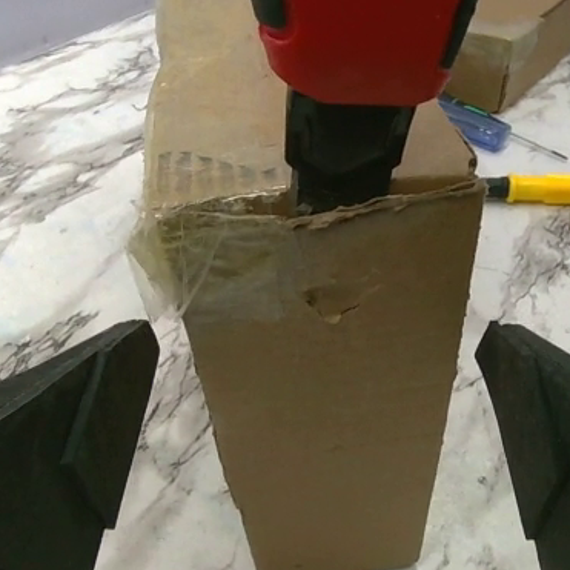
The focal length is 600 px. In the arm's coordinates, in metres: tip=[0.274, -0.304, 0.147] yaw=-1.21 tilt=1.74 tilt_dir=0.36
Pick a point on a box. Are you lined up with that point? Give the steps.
Box: at (326, 317)
Going straight down, the gripper lands at: (328, 566)
Gap right in the picture ≈ 0.003 m
Gap up in the picture ≈ -0.013 m, ignoring height (the point only appears above the landing spot because of the viewpoint)
Picture right, in the arm's axes = (cos(yaw), sin(yaw)) = (cos(-1.21), sin(-1.21)) = (0.353, -0.936)
Picture up, in the arm's axes = (-sin(yaw), cos(yaw)) = (0.936, 0.353)
Move = gap right × picture right + gap up × picture up = 0.003 × (0.353, -0.936) + (-0.013) × (0.936, 0.353) = (-0.011, -0.007) m
Goal = tip + move = (0.274, -0.304) + (-0.011, -0.007) = (0.263, -0.311) m
Distance to move = √((-0.011)² + (-0.007)²) = 0.013 m
Lined up (within 0.02 m)? 0.013 < 0.02, so yes
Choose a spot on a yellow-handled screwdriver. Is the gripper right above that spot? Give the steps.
Yellow-handled screwdriver: at (564, 189)
Going straight down, the gripper lands at: (328, 566)
Gap right in the picture ≈ 0.151 m
Gap up in the picture ≈ 0.230 m
Picture right, in the arm's axes = (cos(yaw), sin(yaw)) = (cos(-1.21), sin(-1.21)) = (0.353, -0.936)
Picture up, in the arm's axes = (-sin(yaw), cos(yaw)) = (0.936, 0.353)
Move = gap right × picture right + gap up × picture up = 0.151 × (0.353, -0.936) + 0.230 × (0.936, 0.353) = (0.269, -0.060) m
Goal = tip + move = (0.274, -0.304) + (0.269, -0.060) = (0.543, -0.364) m
Distance to move = √(0.269² + (-0.060)²) = 0.276 m
Lined up (within 0.02 m)? 0.276 ≥ 0.02, so no
